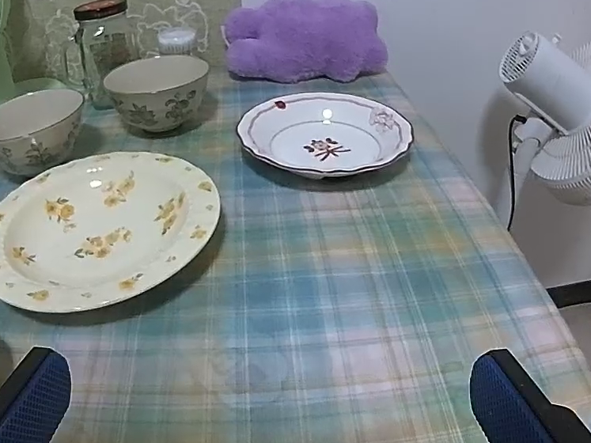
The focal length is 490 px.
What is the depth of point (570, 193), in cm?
63.2
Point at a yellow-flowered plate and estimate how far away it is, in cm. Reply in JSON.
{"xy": [95, 231], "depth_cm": 40.3}
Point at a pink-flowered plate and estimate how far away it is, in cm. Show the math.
Position in the image: (305, 134)
Edge pixels: (238, 135), (412, 135)
Size in the image = 412 − 238 = 174 px
Physical size ≈ 17.4 cm
Depth = focal length × physical size / size in the image = 490 × 17.4 / 174 = 49.0 cm
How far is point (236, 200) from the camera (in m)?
0.443
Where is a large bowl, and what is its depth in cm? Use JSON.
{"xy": [33, 141], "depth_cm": 42.8}
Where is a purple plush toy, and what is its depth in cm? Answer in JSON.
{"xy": [293, 38], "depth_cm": 63.9}
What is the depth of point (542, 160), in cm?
68.8
